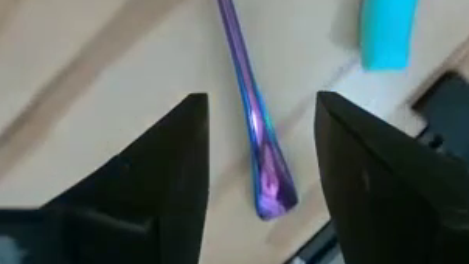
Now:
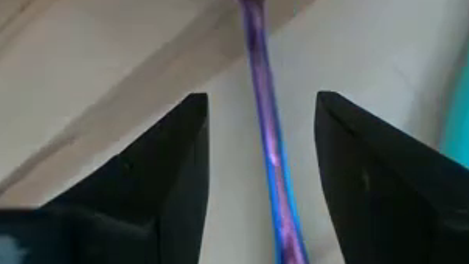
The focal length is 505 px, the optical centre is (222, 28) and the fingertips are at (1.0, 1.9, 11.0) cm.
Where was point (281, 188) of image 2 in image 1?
[252, 94]
